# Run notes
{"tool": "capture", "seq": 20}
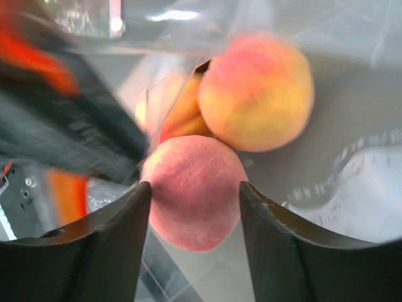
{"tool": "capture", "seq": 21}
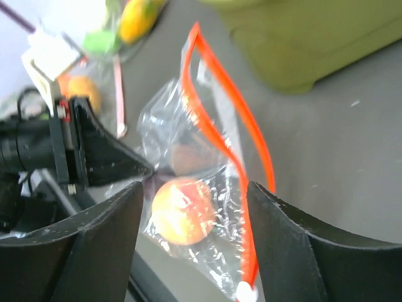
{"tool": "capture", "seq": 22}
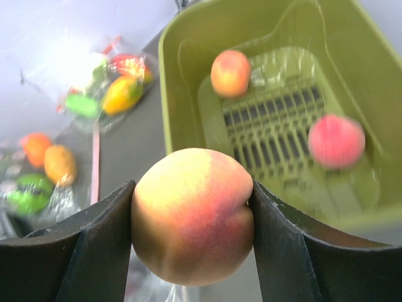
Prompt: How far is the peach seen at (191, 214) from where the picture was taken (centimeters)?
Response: roughly 10.7 cm

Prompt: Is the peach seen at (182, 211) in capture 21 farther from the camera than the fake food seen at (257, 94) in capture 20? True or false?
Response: true

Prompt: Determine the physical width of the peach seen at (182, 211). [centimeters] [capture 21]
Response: roughly 7.0 cm

